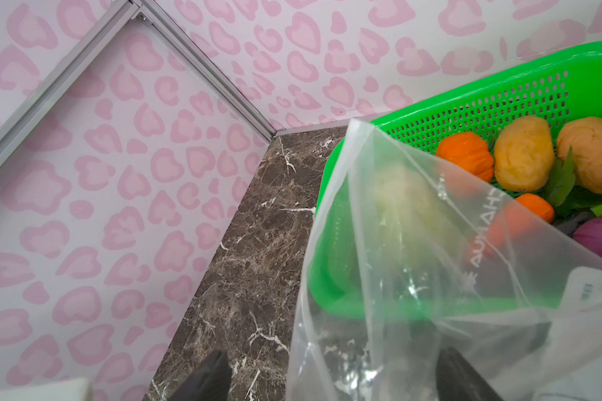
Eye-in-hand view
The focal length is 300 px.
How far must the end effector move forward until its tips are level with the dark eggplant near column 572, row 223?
19.2 cm

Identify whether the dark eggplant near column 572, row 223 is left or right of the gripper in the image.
Right

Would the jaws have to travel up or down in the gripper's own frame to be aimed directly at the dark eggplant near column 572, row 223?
Down

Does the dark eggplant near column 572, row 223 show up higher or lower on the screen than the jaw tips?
Higher

